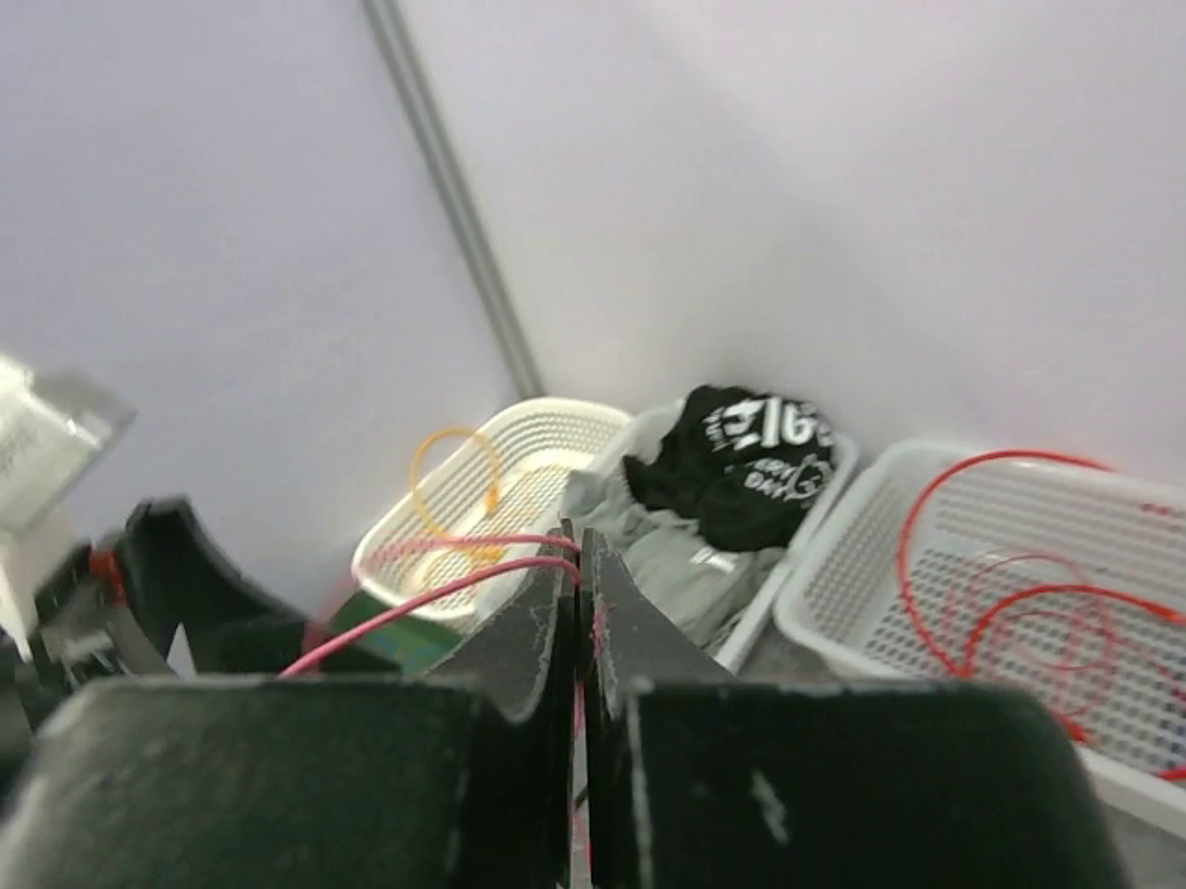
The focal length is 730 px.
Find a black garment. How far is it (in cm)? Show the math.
Position in the image: (744, 467)
Edge pixels: (697, 519), (771, 395)
Size in the image = sqrt((771 - 697)^2 + (519 - 395)^2) = 144 px
True size: about 13.9 cm
Depth = focal length * true size / size in the image = 730 * 13.9 / 144 = 70.5 cm
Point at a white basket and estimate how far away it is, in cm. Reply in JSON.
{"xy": [1109, 523], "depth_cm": 60.7}
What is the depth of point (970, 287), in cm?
58.3
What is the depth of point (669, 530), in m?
0.72
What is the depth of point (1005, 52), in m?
0.47
